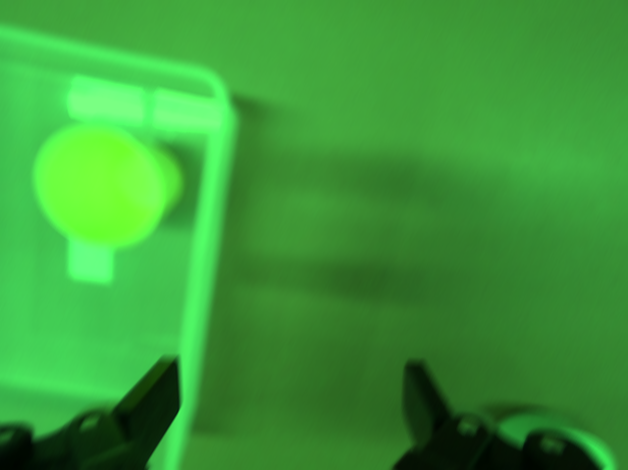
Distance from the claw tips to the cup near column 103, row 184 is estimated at 228 mm.
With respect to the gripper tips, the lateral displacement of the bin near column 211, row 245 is 85 mm to the left.
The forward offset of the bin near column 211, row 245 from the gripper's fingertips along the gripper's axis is 181 mm.
